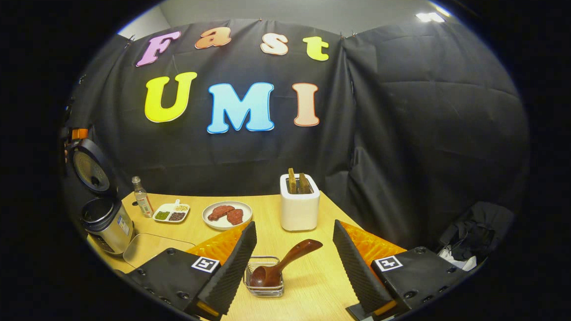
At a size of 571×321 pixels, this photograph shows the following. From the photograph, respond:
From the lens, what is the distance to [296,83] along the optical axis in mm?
881

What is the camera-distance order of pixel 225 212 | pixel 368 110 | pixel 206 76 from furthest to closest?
pixel 368 110
pixel 206 76
pixel 225 212

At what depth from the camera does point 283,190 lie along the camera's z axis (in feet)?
1.670

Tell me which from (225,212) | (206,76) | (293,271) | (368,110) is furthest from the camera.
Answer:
(368,110)

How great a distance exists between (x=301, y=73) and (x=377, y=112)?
21.70 inches

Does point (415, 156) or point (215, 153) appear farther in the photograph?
point (215, 153)

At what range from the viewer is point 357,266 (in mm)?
66

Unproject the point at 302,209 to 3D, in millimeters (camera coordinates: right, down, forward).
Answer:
(50, 174, 477)

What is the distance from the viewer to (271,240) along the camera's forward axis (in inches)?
17.91

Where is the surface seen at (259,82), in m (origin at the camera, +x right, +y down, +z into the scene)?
(-0.161, -0.513, 0.822)

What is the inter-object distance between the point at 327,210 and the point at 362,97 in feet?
2.616

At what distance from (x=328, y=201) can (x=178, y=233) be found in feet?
2.192

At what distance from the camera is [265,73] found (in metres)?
0.822

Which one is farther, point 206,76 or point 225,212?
point 206,76

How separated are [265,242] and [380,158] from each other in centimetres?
78.2

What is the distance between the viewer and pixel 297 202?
1.546 feet

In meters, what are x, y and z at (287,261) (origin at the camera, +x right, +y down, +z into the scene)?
(0.000, 0.185, 0.209)

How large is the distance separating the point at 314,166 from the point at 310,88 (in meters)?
0.578

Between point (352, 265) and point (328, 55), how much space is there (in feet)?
4.190

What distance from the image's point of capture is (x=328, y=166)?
1.026 m

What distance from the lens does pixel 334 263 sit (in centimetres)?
33.1

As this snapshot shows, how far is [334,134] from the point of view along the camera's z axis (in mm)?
988

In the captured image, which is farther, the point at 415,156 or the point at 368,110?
the point at 368,110
